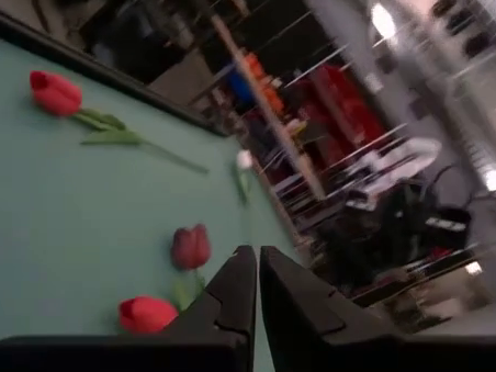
Which direction, left or right from the camera's perspective, does the bright red tulip at (55,92) travel if someone pushes it directly toward the dark maroon tulip at (192,245)? -> right
As the camera sees it, are both 'the gripper isn't right of the dark maroon tulip at (192,245)' and 'the dark maroon tulip at (192,245) isn't left of the gripper' true? -> no
